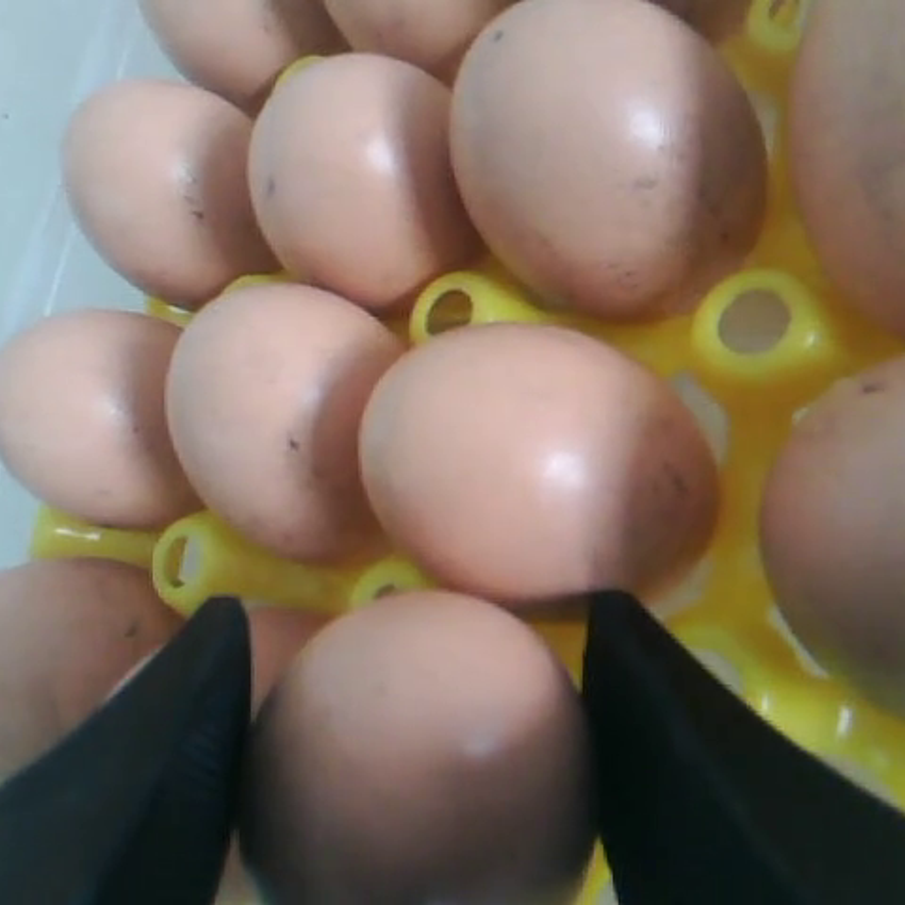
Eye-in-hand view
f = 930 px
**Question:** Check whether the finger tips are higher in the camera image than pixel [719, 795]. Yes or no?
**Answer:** Yes.

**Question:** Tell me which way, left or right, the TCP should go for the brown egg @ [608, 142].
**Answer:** Right.

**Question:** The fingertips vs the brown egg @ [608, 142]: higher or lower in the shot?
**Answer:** Lower.

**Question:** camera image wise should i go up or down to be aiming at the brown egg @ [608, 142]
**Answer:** Up.

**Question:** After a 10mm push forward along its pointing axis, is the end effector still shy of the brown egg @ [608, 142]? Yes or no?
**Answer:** Yes.

